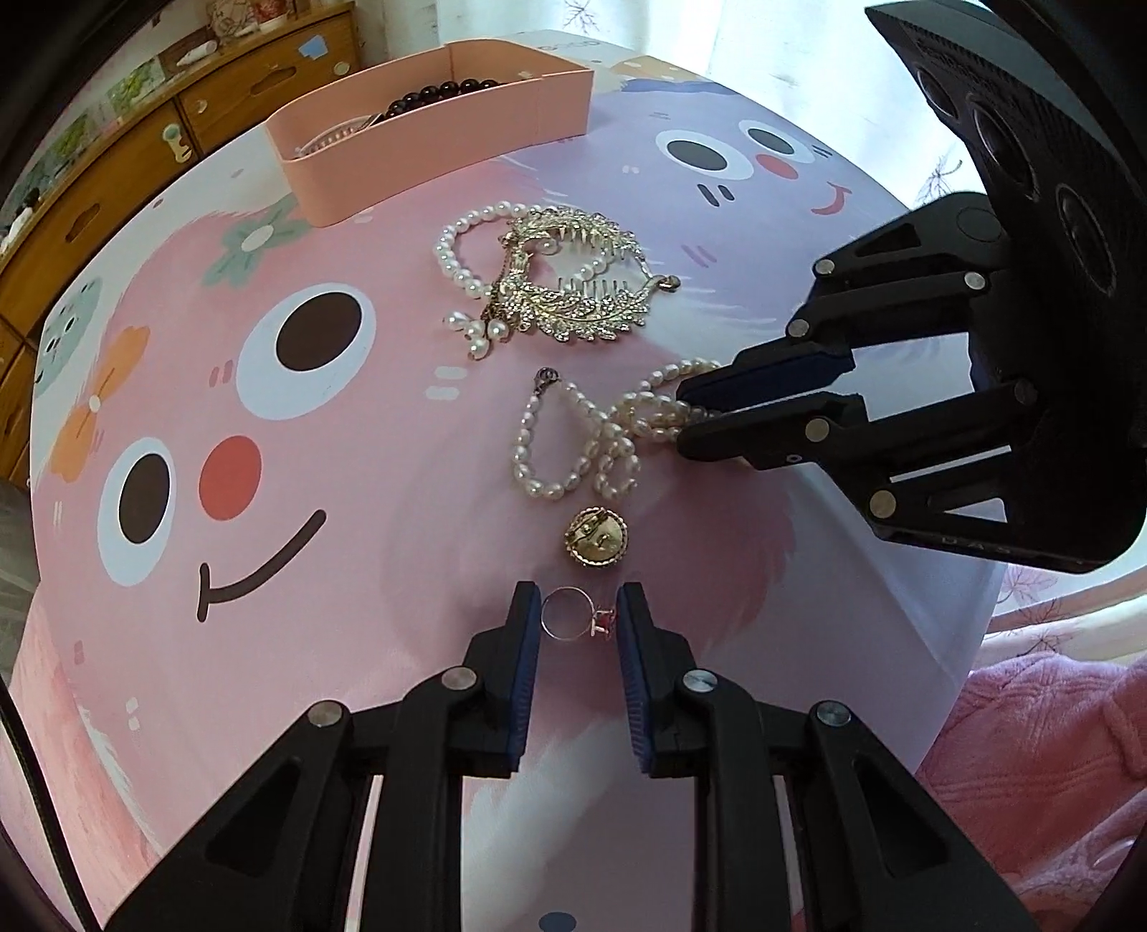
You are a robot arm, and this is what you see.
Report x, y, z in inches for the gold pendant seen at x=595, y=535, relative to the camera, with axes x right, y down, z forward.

[0.3, 0.6, 5.3]

